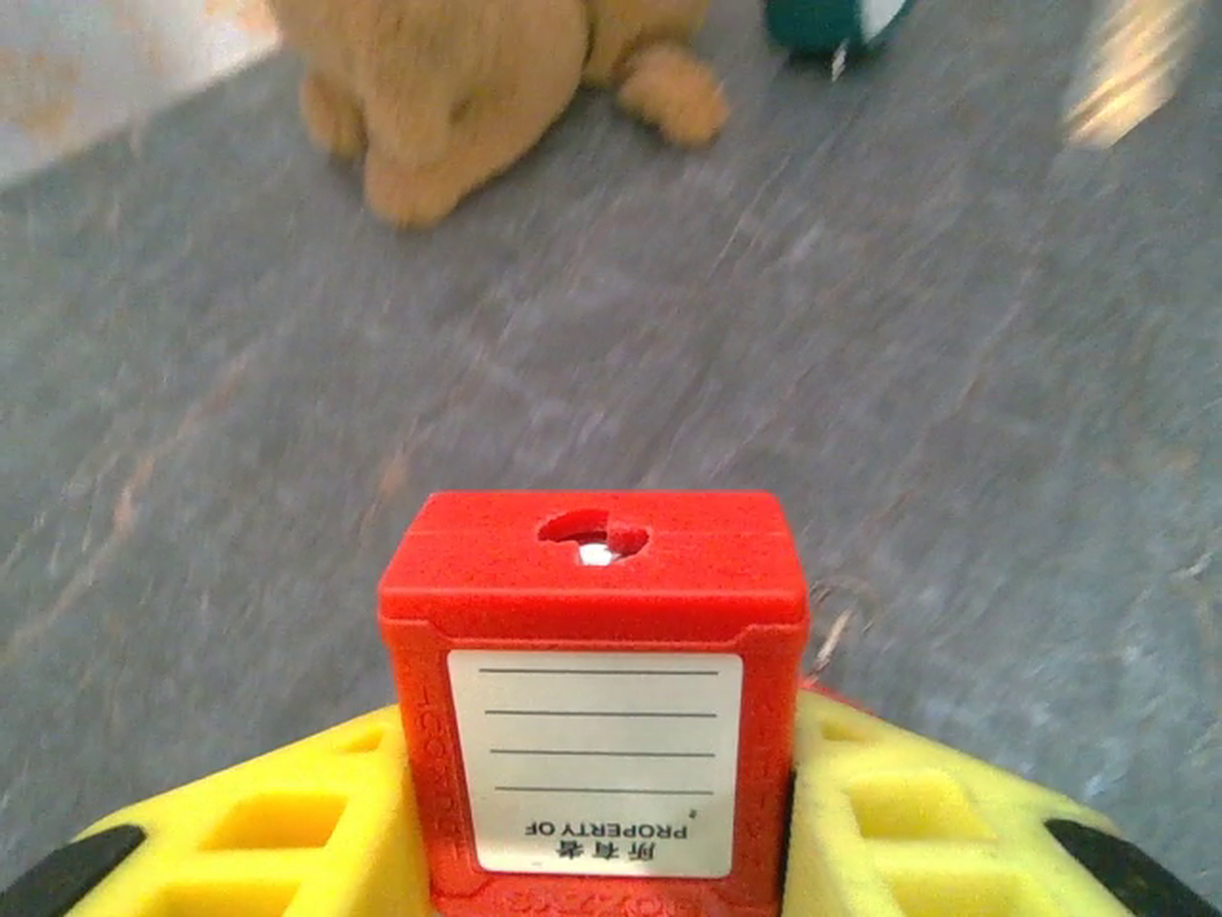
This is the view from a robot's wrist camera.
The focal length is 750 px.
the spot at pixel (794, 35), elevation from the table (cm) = 2.2
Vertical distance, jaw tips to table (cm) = 14.5
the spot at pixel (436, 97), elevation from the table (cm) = 6.5
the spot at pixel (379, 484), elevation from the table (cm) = 0.0
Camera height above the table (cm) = 24.2
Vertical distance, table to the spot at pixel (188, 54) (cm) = 1.8
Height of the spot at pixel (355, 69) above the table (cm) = 8.4
